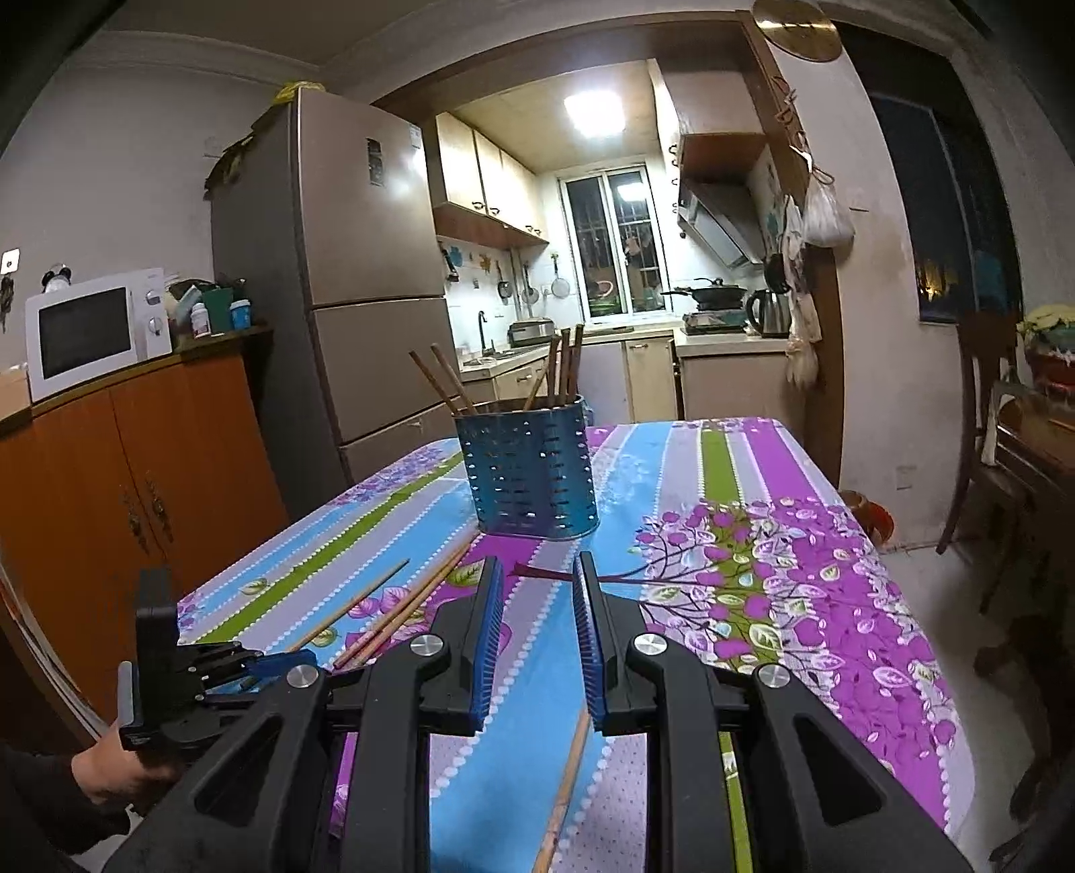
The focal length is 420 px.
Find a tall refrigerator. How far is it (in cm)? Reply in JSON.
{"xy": [322, 222], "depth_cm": 81.7}
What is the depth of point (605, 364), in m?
3.00
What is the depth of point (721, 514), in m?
0.40
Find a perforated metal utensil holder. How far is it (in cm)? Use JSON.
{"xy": [528, 462], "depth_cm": 41.4}
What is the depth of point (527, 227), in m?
2.67
